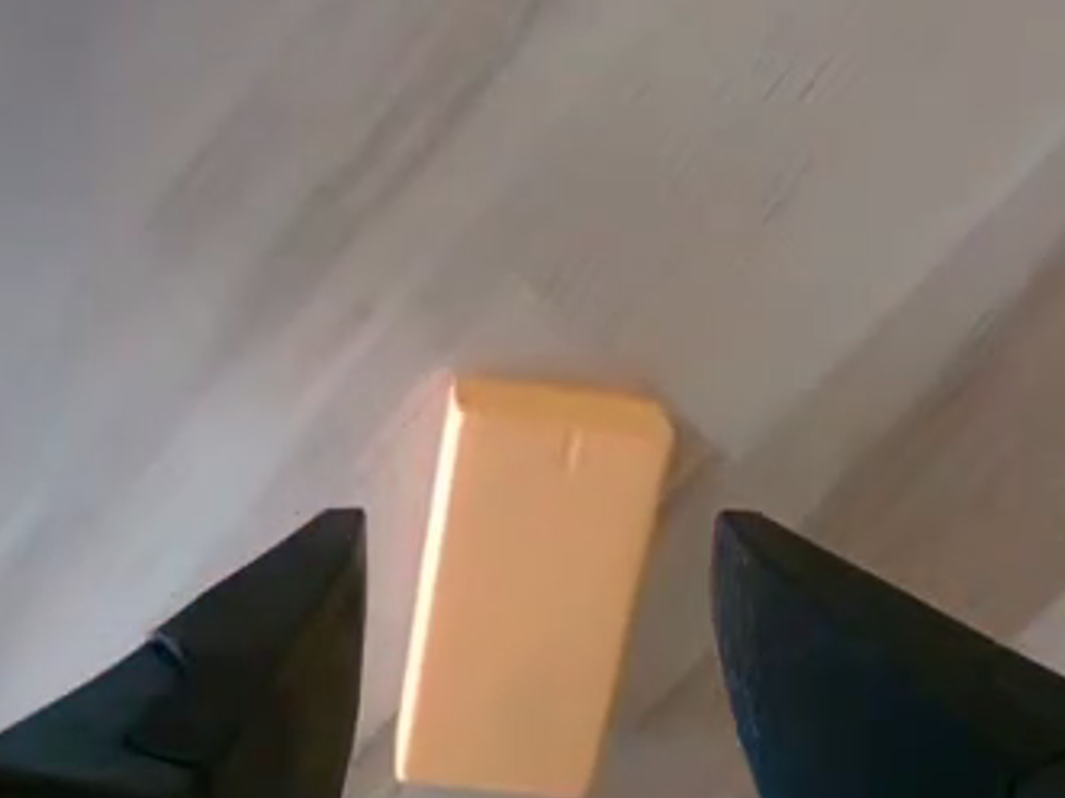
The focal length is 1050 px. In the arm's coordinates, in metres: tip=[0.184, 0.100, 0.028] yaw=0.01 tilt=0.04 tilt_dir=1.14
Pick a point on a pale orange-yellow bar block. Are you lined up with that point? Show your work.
Pale orange-yellow bar block: pixel (551, 448)
Spot straight below the gripper: (534, 458)
Offset right in the picture ~ 0.002 m
Offset up in the picture ~ 0.002 m
Picture right, in the arm's axes = (cos(yaw), sin(yaw)) = (cos(0.01), sin(0.01)) = (1.000, 0.010)
Picture up, in the arm's axes = (-sin(yaw), cos(yaw)) = (-0.010, 1.000)
Move = offset right * picture right + offset up * picture up = 0.002 * (1.000, 0.010) + 0.002 * (-0.010, 1.000) = (0.002, 0.002) m
Goal = tip + move = (0.184, 0.100) + (0.002, 0.002) = (0.186, 0.102) m
Length of the move = sqrt(0.002**2 + 0.002**2) = 0.003 m
Lined up (within 0.02 m)? 0.003 < 0.02, so yes
